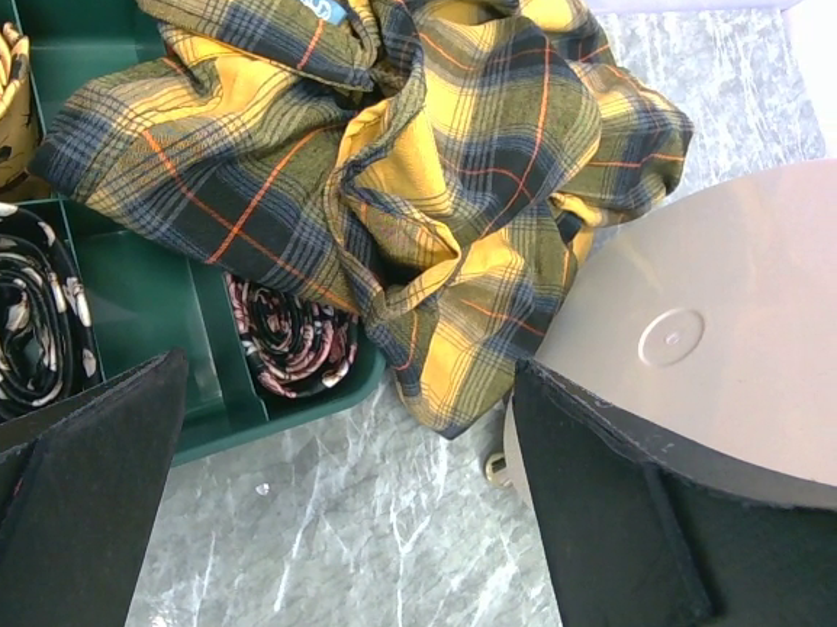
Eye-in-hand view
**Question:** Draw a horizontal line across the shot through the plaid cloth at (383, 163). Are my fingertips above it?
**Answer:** No.

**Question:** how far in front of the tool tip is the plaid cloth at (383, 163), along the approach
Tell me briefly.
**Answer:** 119 millimetres or so.

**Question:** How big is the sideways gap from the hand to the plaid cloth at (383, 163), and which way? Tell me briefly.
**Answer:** Roughly 10 millimetres to the right.

